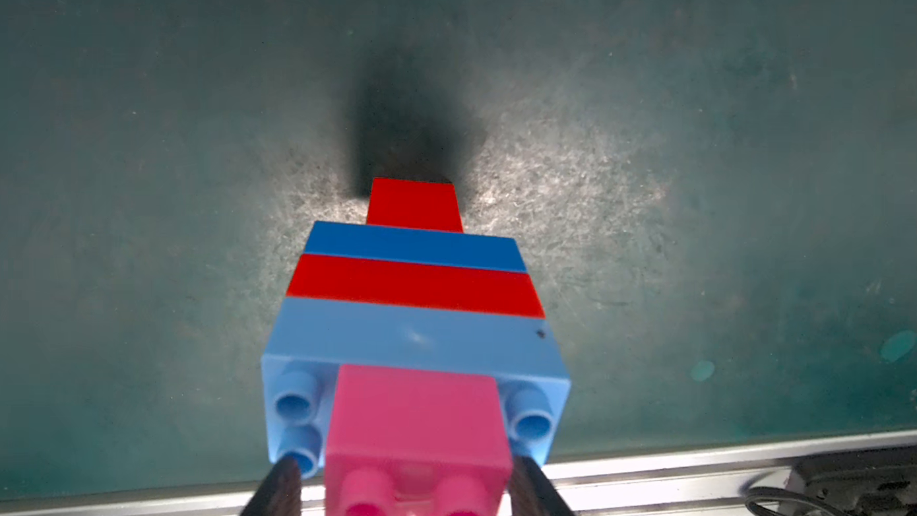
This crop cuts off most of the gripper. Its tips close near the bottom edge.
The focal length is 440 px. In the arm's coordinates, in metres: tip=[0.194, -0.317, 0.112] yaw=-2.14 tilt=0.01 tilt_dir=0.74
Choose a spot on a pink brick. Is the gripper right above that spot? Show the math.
Pink brick: at (417, 425)
Spot straight below the gripper: (404, 494)
Offset right in the image ~ 0.003 m
Offset up in the image ~ 0.025 m
Image right, in the arm's axes = (cos(yaw), sin(yaw)) = (cos(-2.14), sin(-2.14)) = (-0.539, -0.842)
Image up, in the arm's axes = (-sin(yaw), cos(yaw)) = (0.842, -0.539)
Move = offset right * image right + offset up * image up = 0.003 * (-0.539, -0.842) + 0.025 * (0.842, -0.539) = (0.019, -0.016) m
Target = tip + move = (0.194, -0.317) + (0.019, -0.016) = (0.213, -0.333) m
Distance to move = sqrt(0.019**2 + (-0.016)**2) = 0.025 m
Lined up (within 0.02 m)? 0.025 >= 0.02, so no
